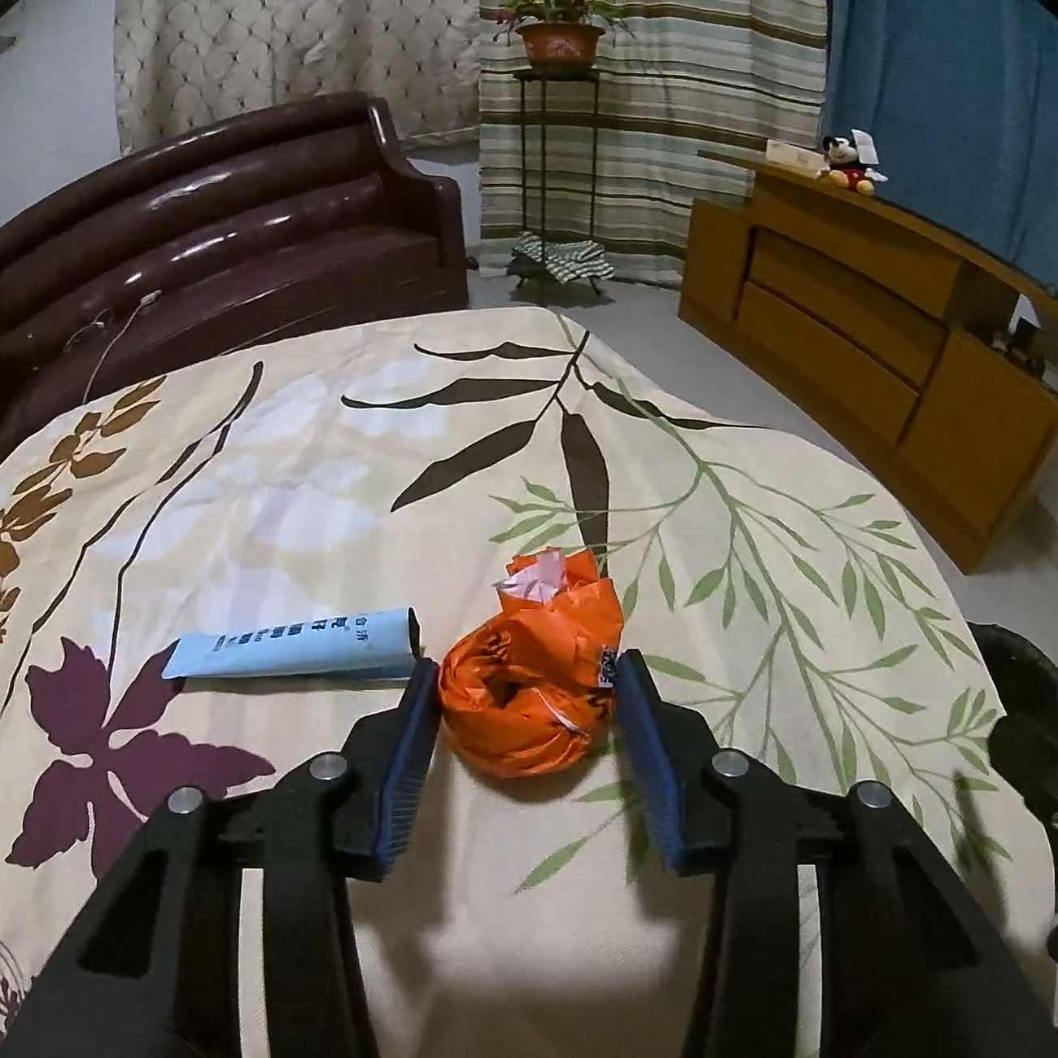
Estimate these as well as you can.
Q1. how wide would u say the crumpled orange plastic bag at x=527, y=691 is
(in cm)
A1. 3.7

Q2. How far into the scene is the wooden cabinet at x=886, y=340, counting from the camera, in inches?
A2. 36.1

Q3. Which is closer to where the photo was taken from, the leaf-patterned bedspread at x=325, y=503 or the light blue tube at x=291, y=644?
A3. light blue tube

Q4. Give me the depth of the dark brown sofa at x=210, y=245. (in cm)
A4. 129.1

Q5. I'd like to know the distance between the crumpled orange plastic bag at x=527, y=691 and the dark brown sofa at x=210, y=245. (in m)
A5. 2.001

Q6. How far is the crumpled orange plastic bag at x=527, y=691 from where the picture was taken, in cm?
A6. 10.5

